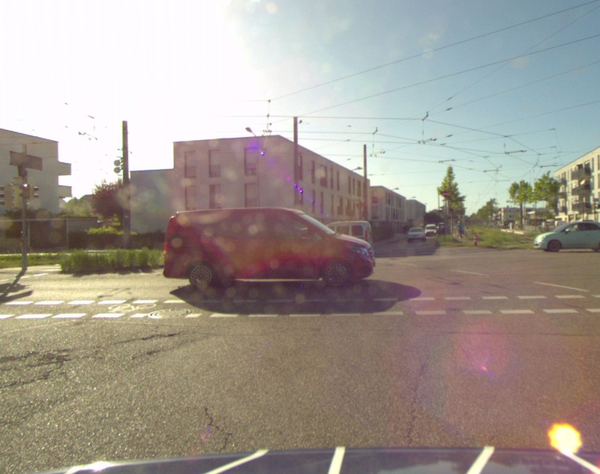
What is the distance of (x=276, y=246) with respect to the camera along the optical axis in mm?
10319

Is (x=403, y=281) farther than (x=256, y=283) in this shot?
Yes

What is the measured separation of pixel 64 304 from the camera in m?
10.00

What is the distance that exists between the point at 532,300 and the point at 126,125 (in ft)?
111

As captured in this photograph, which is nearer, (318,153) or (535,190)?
(318,153)

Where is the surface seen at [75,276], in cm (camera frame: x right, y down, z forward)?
(-728, 127, 1506)

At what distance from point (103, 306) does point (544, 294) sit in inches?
358

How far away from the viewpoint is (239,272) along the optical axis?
10.5 meters

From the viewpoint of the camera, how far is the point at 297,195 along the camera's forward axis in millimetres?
34038

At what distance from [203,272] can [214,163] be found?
93.7 feet

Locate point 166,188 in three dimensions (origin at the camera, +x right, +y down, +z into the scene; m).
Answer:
(-11.51, -4.21, 39.12)

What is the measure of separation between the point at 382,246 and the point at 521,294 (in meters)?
13.1

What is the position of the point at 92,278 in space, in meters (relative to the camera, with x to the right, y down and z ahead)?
(-6.51, 1.29, 14.57)

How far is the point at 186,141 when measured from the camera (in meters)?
38.4

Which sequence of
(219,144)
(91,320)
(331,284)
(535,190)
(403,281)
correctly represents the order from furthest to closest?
1. (535,190)
2. (219,144)
3. (403,281)
4. (331,284)
5. (91,320)

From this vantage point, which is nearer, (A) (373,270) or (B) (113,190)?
(A) (373,270)

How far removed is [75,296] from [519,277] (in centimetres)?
1101

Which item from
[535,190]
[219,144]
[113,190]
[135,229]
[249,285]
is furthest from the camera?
[535,190]

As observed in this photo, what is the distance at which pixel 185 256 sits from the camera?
10.7 meters

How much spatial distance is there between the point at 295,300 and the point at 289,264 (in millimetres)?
984

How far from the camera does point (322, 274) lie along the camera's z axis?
33.2 feet

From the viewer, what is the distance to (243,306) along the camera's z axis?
29.7ft

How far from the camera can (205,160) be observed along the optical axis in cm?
3797
